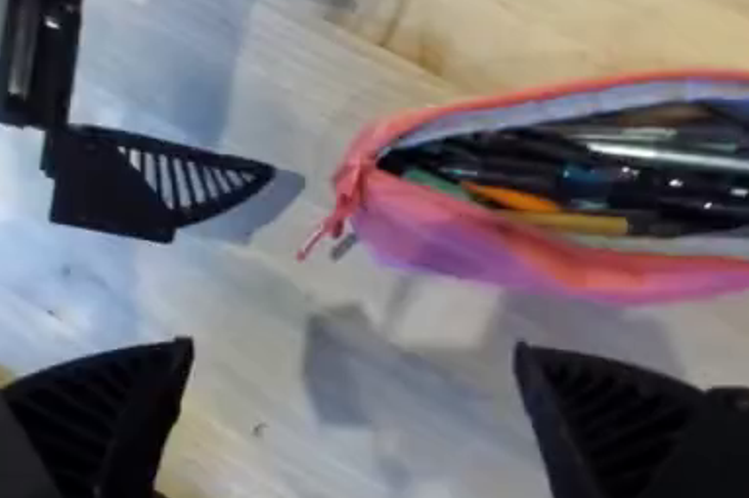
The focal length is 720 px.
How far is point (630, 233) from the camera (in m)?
0.322
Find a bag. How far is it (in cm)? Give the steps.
Location: (435, 233)
Opposite edges: (583, 83), (594, 299)
Apparent span = sqrt((594 - 583)**2 + (299 - 83)**2) = 216 px
True span ~ 8.9 cm
Depth = focal length * true span / apparent span = 720 * 8.9 / 216 = 29.7 cm
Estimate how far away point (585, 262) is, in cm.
30.1
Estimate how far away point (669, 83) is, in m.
0.287
